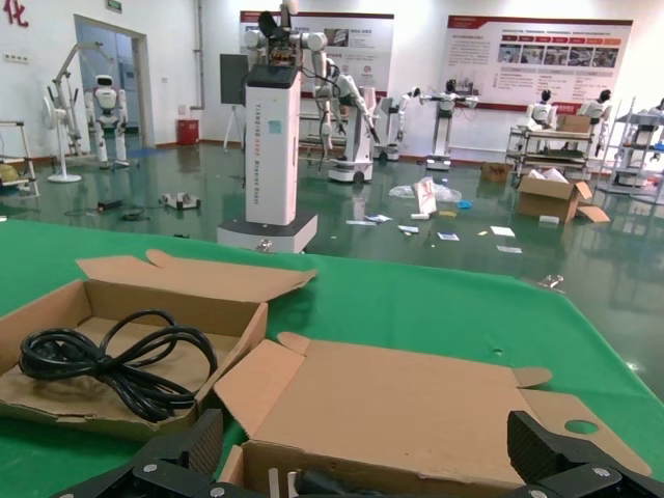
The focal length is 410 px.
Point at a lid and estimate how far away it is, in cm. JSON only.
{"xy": [194, 277], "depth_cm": 63.5}
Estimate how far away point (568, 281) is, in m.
2.754
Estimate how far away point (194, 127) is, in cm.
700.3
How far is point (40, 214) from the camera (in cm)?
371.6
